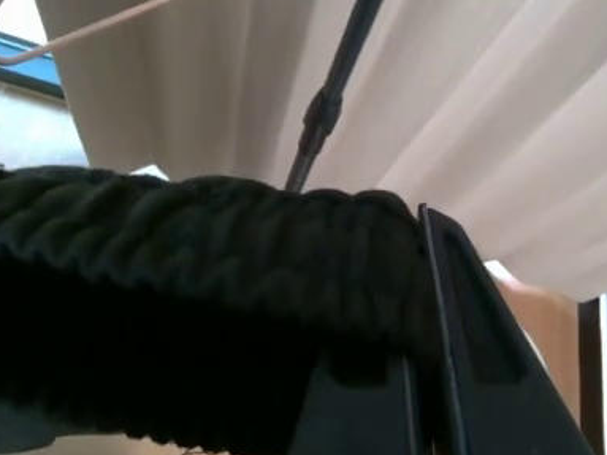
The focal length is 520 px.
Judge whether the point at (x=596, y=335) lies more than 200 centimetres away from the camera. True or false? false
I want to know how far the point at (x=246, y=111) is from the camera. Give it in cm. It's about 103.4 centimetres away.
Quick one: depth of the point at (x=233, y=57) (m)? The depth is 0.913 metres.
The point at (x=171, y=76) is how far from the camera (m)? Looks like 0.913 metres.
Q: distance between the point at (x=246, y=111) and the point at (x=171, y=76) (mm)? Approximately 166 millimetres.
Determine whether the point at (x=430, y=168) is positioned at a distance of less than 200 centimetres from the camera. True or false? true
